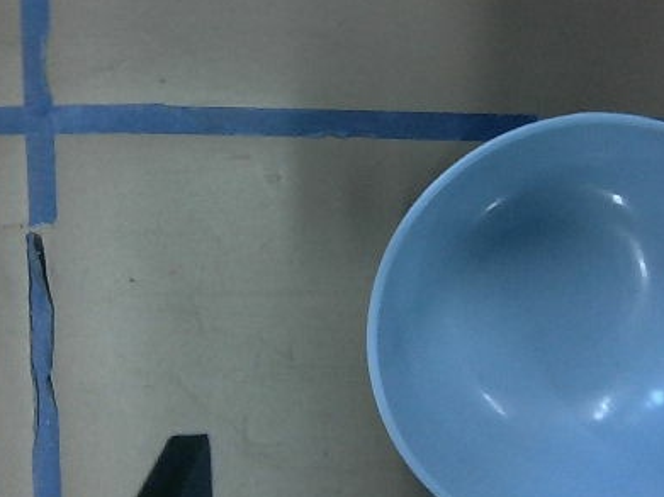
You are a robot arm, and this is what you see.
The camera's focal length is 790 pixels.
What depth does the camera see point (547,406) at?
29.0 cm
What is the distance between the camera and point (447,475)?
25.4 cm
Calculate the distance from point (31,341) to point (447,475).
15.9 cm
Estimate the true distance between point (595,414) and point (260,223).
14.0 cm
camera to point (552,228) distance pls
27.7 cm
what depth is point (260,223) at
28.7 cm
Could you estimate how far point (31,341) is from the camera?
29.8 cm
What's the depth of point (595,414) in this frame?
28.7 cm
